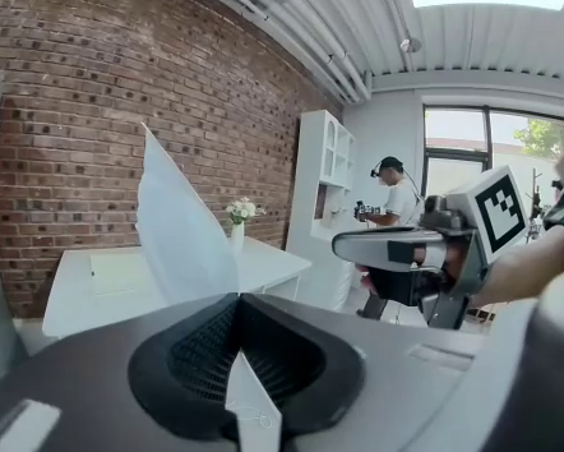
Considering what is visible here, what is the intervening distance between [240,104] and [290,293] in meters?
1.334

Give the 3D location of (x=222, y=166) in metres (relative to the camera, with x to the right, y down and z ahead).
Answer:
(-0.396, -0.402, 1.214)

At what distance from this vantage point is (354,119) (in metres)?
2.584

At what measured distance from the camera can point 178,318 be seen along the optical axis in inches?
2.85

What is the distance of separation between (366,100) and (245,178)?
2.234m

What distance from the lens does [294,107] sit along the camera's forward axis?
1.710m

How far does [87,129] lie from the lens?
20.94 inches

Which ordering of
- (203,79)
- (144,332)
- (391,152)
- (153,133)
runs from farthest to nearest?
(391,152)
(203,79)
(153,133)
(144,332)

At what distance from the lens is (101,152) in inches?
24.26

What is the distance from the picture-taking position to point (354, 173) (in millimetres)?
2598

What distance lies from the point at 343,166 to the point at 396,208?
98.0 centimetres

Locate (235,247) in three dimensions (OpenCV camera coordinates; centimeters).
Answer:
(-25.8, 12.2, 105.9)

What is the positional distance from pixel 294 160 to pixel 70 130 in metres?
1.768

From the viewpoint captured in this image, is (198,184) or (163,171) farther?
(198,184)

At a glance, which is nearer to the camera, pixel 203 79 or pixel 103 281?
pixel 103 281

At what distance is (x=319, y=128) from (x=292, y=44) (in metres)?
0.852

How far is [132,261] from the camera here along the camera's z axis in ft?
2.335

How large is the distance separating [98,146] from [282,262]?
1.138 meters

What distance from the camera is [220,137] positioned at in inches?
45.01

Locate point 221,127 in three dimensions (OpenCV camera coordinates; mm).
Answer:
(-389, -660, 1129)

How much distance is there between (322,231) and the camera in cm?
195.1

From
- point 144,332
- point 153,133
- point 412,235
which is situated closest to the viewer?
point 144,332
